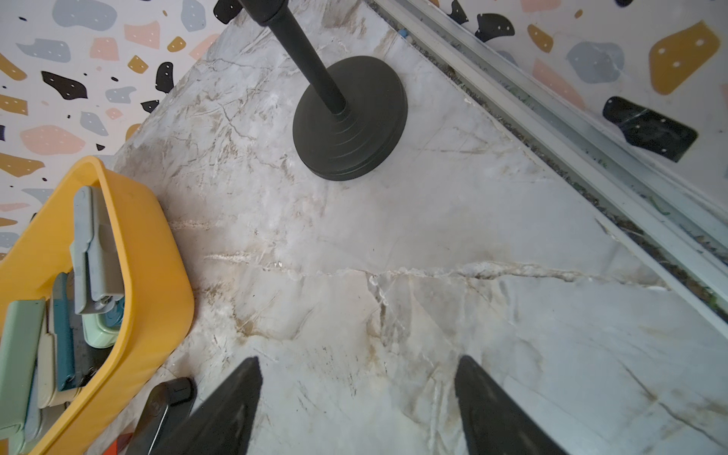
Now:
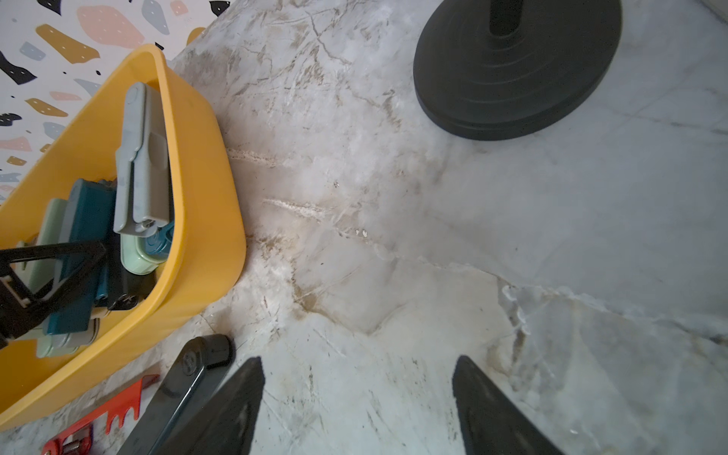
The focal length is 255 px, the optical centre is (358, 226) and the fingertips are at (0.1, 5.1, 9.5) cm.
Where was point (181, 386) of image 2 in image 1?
[151, 427]
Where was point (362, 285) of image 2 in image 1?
[283, 304]
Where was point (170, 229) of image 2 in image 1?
[124, 299]
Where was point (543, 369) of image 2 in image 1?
[398, 325]
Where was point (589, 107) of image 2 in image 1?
[399, 148]
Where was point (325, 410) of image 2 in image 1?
[269, 408]
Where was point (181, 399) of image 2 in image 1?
[154, 435]
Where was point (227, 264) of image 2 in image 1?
[177, 316]
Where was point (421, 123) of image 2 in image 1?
[307, 175]
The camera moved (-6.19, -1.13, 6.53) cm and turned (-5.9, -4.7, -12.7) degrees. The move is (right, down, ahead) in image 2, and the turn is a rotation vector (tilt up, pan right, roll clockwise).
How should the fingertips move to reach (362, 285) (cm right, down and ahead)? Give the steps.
Match in image 1: (283, 304)
Lens distortion: small
With the camera's turn undone = (283, 304) rotated by (5.9, 4.7, 12.7) degrees = (295, 260)
Disparity in x = 295 - 362 = -67 px
Pixels from centre = 295 - 358 = -63 px
Depth = (focal length × move right - pixels from centre × move ahead) / disparity = (255 × (-6.19) - (-63) × 6.53) / (-67) = (-1578.45 - (-411.39)) / (-67) = -1167.06 / (-67) = 17.4 cm
Right of the camera ≈ 0.3 cm
Down from the camera ≈ 3.8 cm
Offset = (right, down, depth) - fingertips = (0.3, 3.8, 17.4) - (0.1, 5.1, 9.5) = (0.2, -1.3, 7.9) cm
Would the fingertips close on that exact spot? no
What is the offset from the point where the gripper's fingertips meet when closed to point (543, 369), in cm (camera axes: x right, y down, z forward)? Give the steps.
Match in image 1: (398, 325)
Lens distortion: small
With the camera's turn undone = (398, 325) rotated by (5.9, 4.7, 12.7) degrees = (398, 305)
Disparity in x = 398 - 543 = -145 px
Pixels from centre = 398 - 358 = 40 px
Depth = (focal length × move right - pixels from centre × move ahead) / disparity = (255 × (-6.19) - 40 × 6.53) / (-145) = (-1578.45 - 261.2) / (-145) = -1839.65 / (-145) = 12.7 cm
Right of the camera ≈ 9.2 cm
Down from the camera ≈ 6.7 cm
Offset = (right, down, depth) - fingertips = (9.2, 6.7, 12.7) - (0.1, 5.1, 9.5) = (9.1, 1.6, 3.2) cm
Would the fingertips close on that exact spot? no
